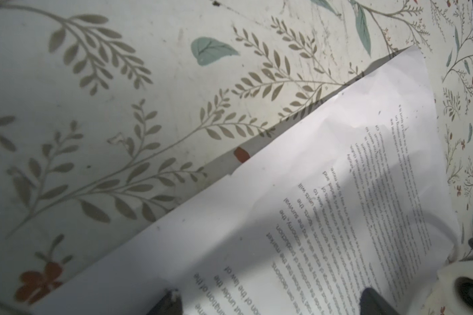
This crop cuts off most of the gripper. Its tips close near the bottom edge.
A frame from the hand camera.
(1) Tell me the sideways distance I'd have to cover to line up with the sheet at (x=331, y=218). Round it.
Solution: Right by 4 centimeters
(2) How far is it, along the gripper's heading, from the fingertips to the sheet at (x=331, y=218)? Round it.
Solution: 6 centimeters
